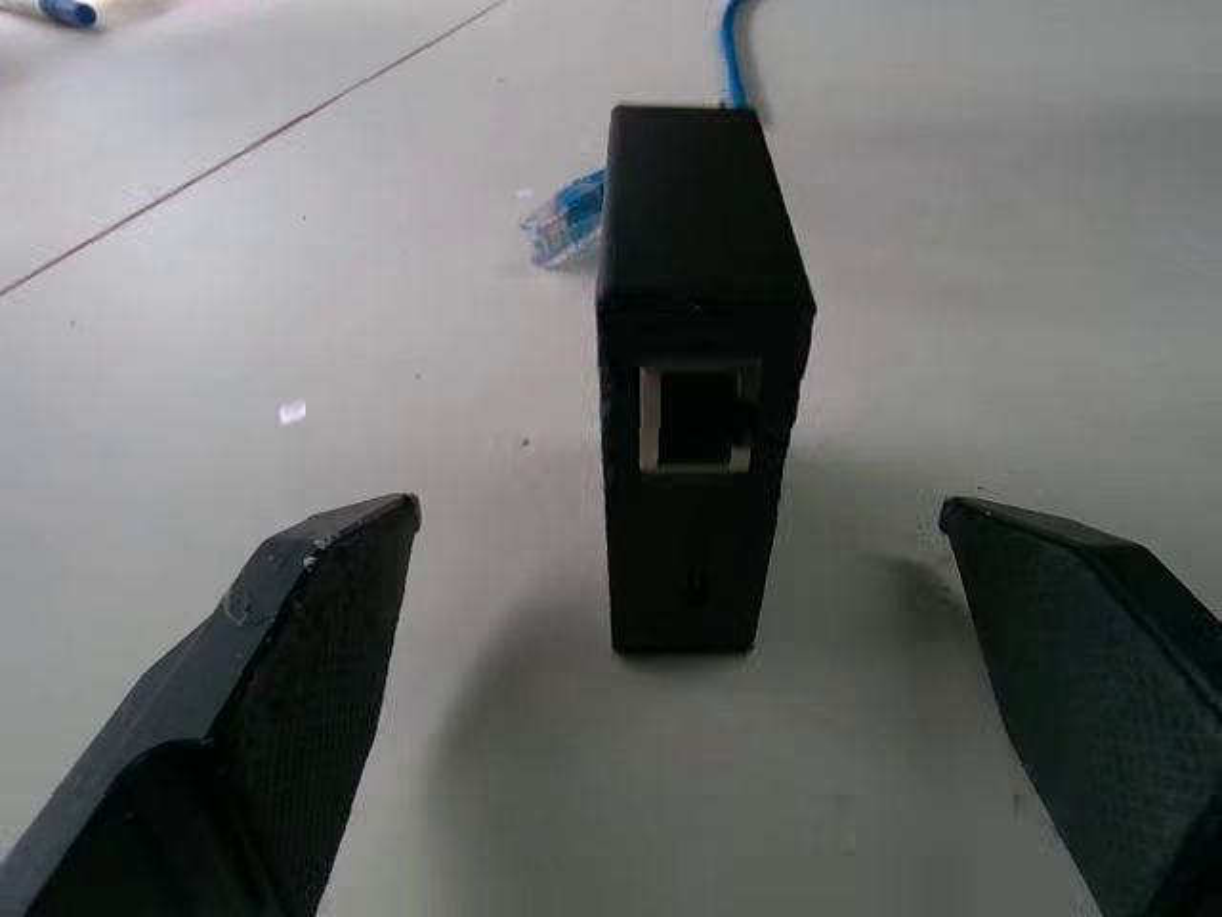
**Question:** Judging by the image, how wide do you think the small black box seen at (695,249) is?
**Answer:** 2.0 cm

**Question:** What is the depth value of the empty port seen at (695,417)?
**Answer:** 7.8 cm

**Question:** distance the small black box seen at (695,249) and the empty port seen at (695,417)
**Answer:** 1.7 cm

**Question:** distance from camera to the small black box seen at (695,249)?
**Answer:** 7.6 cm

